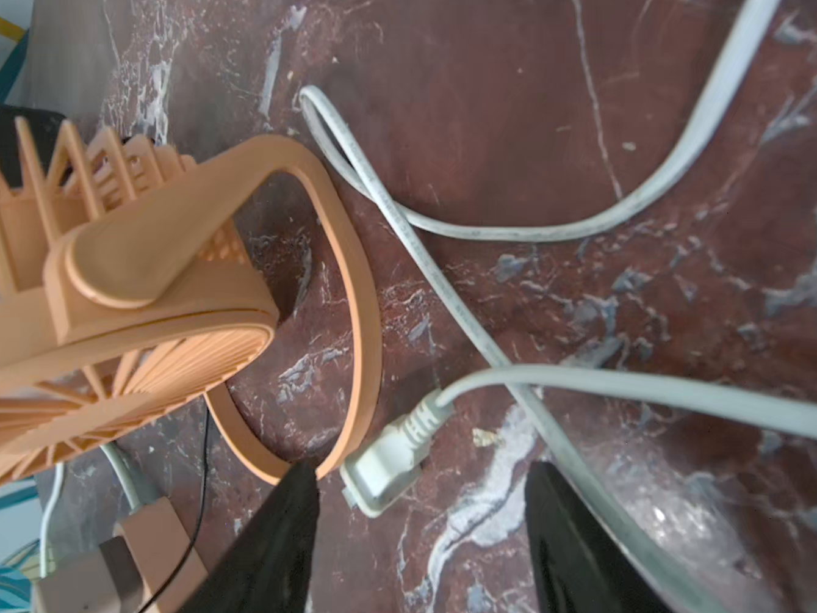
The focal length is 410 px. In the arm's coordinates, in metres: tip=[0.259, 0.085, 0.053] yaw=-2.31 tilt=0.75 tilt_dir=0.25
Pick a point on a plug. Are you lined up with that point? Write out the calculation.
Plug: pixel (388, 471)
Where the gripper would land if lowered vertically: (508, 413)
Error right in the image ~ -0.029 m
Error up in the image ~ -0.018 m
Image right, in the arm's axes = (cos(yaw), sin(yaw)) = (cos(-2.31), sin(-2.31)) = (-0.674, -0.739)
Image up, in the arm's axes = (-sin(yaw), cos(yaw)) = (0.739, -0.674)
Move = error right * image right + error up * image up = -0.029 * (-0.674, -0.739) + (-0.018) * (0.739, -0.674) = (0.006, 0.034) m
Target = tip + move = (0.259, 0.085) + (0.006, 0.034) = (0.265, 0.119) m
Distance to move = sqrt(0.006**2 + 0.034**2) = 0.035 m
Lined up (within 0.02 m)? 0.035 >= 0.02, so no
